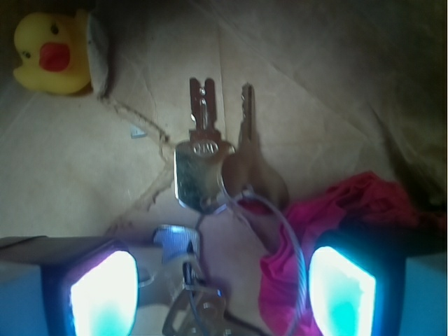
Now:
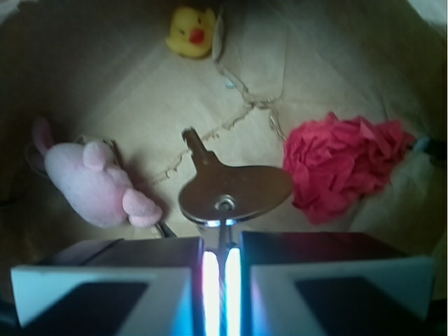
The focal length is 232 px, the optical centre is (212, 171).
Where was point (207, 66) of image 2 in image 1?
[95, 106]
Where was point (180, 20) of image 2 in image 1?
[21, 36]
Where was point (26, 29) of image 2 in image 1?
out of view
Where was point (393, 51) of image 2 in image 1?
[403, 49]
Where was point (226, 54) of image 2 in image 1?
[121, 82]
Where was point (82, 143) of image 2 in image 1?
out of view
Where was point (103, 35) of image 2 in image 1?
out of view
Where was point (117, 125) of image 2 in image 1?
out of view
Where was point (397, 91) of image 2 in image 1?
[412, 114]
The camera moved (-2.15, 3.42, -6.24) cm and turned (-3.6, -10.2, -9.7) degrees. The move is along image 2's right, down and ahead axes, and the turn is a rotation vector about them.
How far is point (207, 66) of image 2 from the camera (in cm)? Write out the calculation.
Match in image 1: (95, 106)
Lens distortion: small
Corrected for the turn = (95, 106) rotated by (3.6, 10.2, 9.7) degrees = (154, 80)
Shift in x = 154 - 207 = -53 px
Pixels from centre = 154 - 212 = -58 px
Depth = (focal length * move right - pixels from centre * move ahead) / shift = (232 * (-2.15) - (-58) * (-6.24)) / (-53) = (-498.8 - 361.92) / (-53) = -860.72 / (-53) = 16.2 cm
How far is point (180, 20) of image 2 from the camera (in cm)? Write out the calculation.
Match in image 1: (21, 36)
Lens distortion: too large to triangulate
Estimated depth ≈ 13.6 cm
